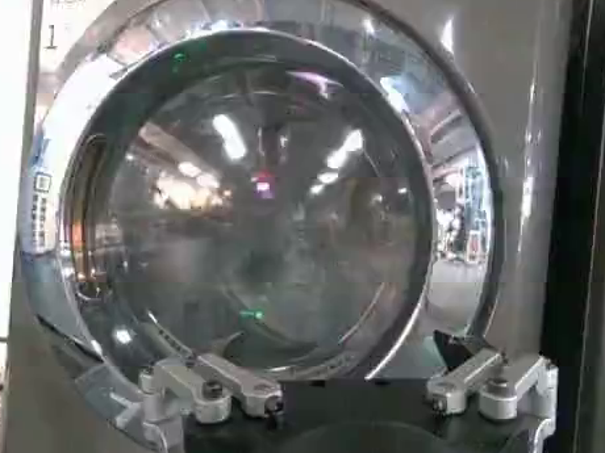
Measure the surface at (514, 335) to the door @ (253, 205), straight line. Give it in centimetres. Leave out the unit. 36.5
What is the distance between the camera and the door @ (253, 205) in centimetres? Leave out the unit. 57.7
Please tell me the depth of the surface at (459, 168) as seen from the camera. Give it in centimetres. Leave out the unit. 50.2
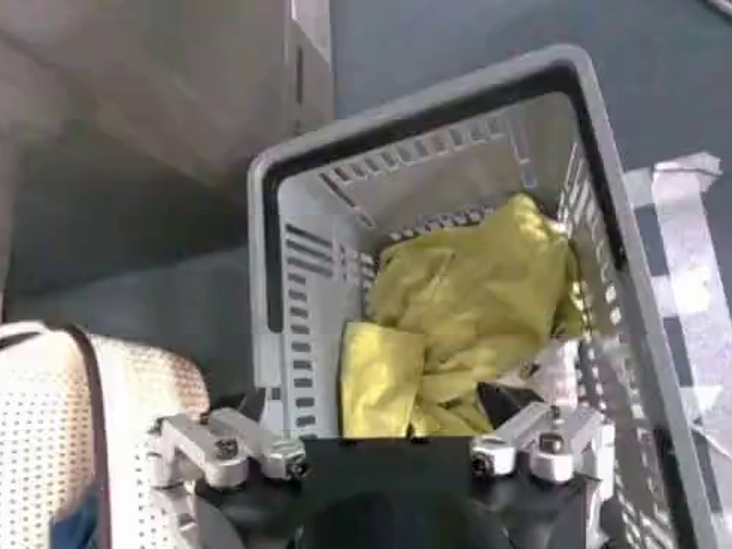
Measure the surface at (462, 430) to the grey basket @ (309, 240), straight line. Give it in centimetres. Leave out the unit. 23.7
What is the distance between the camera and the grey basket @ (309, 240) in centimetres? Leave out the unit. 48.9
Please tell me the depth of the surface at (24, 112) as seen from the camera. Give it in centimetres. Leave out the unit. 37.9
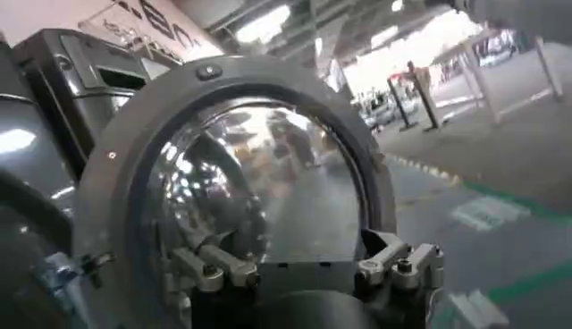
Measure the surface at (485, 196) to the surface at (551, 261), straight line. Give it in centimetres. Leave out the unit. 60.5
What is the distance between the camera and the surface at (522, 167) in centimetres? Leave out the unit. 151.8
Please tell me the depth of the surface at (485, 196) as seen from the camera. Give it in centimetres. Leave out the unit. 140.6
